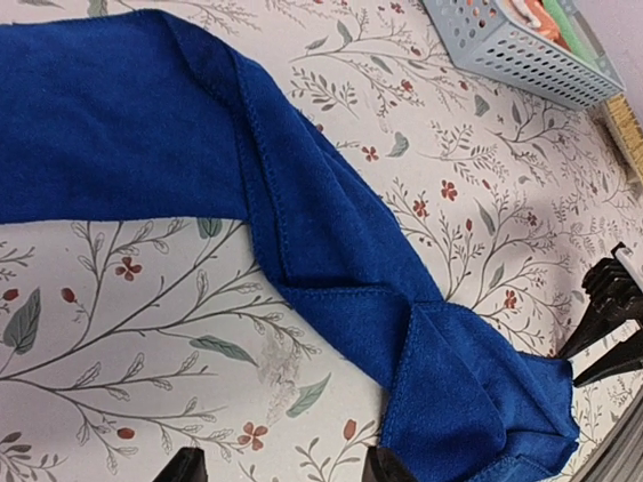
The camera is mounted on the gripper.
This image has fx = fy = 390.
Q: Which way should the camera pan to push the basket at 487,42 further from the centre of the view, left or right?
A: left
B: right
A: A
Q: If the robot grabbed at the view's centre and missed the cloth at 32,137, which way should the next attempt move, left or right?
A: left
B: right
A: A
